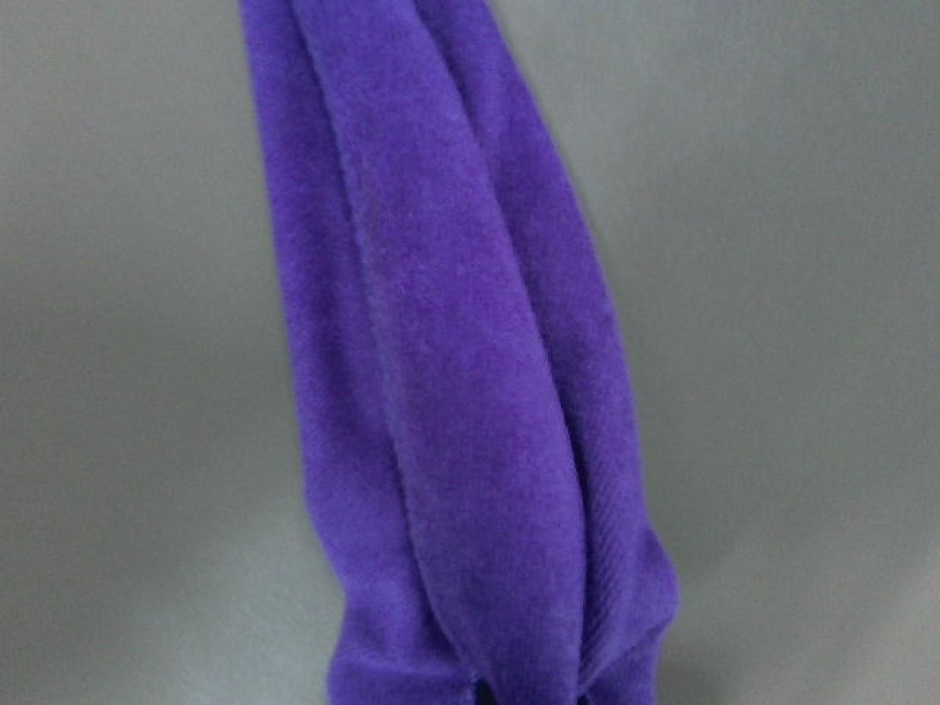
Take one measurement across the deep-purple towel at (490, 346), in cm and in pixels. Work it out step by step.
Actual size ≈ 7.3 cm
Endpoints: (294, 371), (618, 330)
Size in pixels = sqrt((618 - 294)^2 + (371 - 330)^2) = 327 px
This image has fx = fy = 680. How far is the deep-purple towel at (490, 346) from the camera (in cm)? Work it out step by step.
Distance = focal length * actual size / size in pixels = 680 * 7.3 / 327 = 15.2 cm
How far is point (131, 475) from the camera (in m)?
0.167
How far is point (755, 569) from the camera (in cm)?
16.8
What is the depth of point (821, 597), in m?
0.169
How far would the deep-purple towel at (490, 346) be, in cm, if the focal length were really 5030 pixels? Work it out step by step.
Distance = focal length * actual size / size in pixels = 5030 * 7.3 / 327 = 112.3 cm
